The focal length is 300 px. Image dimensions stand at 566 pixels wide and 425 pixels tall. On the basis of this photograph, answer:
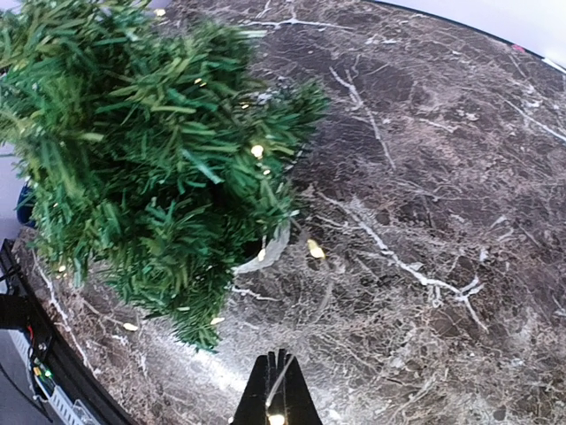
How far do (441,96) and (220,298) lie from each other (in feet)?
1.107

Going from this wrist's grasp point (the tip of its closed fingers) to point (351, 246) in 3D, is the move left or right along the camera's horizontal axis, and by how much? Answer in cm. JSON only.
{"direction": "right", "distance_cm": 7.7}

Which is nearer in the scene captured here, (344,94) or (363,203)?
(363,203)

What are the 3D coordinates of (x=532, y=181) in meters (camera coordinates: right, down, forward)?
(0.292, -0.036, 0.255)

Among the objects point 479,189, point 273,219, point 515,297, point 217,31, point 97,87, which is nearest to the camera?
point 97,87

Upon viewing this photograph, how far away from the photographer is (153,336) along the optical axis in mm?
327

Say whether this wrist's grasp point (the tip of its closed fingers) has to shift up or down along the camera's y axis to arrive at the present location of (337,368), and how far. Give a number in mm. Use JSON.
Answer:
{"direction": "down", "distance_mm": 99}

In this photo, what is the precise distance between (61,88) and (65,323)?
0.436 m

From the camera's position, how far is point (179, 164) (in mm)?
108

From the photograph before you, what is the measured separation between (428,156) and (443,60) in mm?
156

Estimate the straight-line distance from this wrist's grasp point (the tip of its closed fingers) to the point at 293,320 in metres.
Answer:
0.206

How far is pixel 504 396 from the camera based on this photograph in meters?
0.203

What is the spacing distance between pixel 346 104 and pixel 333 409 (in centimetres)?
34.1

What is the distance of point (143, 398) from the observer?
30.5 centimetres

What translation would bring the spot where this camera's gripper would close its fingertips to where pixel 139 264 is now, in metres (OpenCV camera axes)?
(-0.064, -0.028, 0.037)

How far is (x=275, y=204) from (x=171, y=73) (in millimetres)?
75

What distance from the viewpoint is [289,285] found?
303 millimetres

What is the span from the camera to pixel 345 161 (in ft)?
1.069

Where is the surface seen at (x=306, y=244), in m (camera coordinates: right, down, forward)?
(0.033, 0.033, 0.311)

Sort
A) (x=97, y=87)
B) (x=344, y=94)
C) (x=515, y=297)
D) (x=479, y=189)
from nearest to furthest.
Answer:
(x=97, y=87)
(x=515, y=297)
(x=479, y=189)
(x=344, y=94)

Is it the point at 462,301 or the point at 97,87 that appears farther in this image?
the point at 462,301

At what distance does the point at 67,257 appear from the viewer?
120 mm

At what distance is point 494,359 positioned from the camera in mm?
220

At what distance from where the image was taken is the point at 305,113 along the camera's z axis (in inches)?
5.90

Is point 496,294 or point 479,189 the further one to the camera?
point 479,189

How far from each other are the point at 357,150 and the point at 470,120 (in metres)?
0.147

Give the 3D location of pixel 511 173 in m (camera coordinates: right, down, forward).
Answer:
(0.264, -0.044, 0.265)
